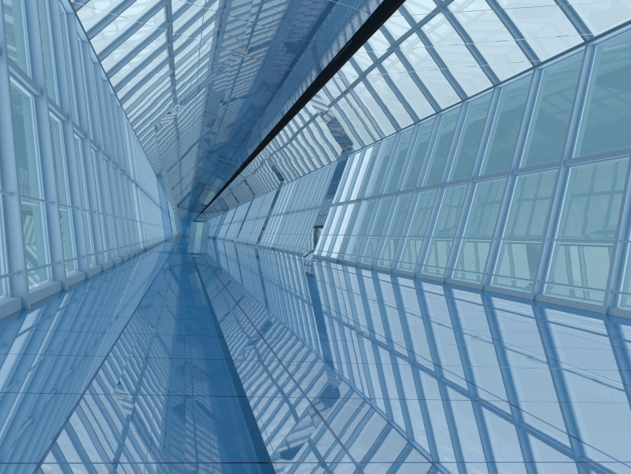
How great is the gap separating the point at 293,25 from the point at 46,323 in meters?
5.66

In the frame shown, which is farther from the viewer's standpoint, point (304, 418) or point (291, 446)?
point (304, 418)

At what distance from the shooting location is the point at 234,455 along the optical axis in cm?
265

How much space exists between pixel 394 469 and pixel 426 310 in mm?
6012

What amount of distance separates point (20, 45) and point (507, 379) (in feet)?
76.7

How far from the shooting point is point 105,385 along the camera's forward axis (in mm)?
3604

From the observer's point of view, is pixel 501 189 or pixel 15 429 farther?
pixel 501 189

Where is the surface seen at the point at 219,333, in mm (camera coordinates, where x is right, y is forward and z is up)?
(-719, 5582, -670)

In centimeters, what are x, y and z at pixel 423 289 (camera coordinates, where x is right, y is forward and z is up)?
(191, 1262, -86)

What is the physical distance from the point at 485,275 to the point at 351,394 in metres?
10.2

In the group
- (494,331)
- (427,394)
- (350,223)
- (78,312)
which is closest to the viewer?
(427,394)

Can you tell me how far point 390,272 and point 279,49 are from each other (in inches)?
365

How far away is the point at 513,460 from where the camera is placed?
278cm

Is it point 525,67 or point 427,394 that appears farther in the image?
point 525,67

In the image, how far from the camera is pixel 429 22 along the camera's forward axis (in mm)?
8929

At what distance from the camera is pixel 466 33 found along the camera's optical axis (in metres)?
9.89

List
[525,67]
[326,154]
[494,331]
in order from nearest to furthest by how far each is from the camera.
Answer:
1. [494,331]
2. [525,67]
3. [326,154]

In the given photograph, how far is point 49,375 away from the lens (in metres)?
3.76

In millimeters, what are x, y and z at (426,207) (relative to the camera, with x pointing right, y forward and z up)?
(5648, 35145, 1444)

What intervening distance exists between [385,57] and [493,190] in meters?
25.5

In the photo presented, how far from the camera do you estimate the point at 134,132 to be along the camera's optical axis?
24396mm

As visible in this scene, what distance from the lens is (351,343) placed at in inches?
215

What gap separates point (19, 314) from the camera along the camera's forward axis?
5.98 metres
